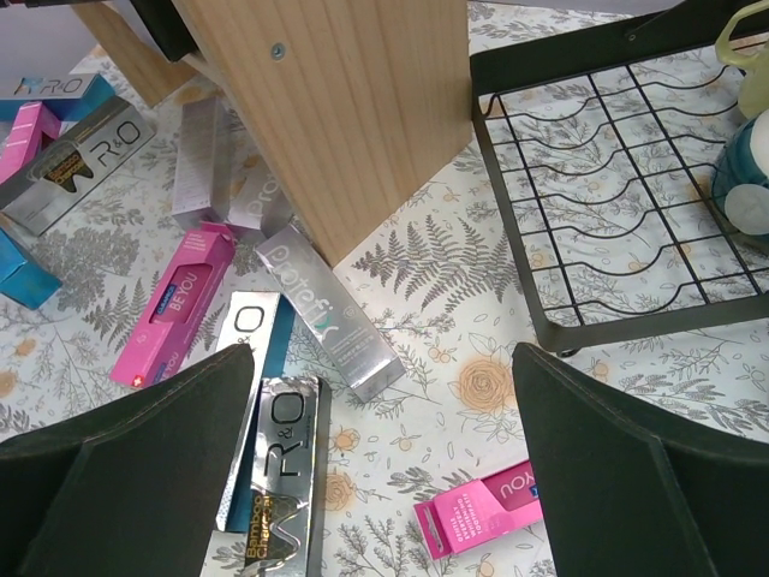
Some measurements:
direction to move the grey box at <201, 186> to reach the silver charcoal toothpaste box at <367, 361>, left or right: right
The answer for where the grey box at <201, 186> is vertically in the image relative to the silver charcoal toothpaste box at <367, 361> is up.
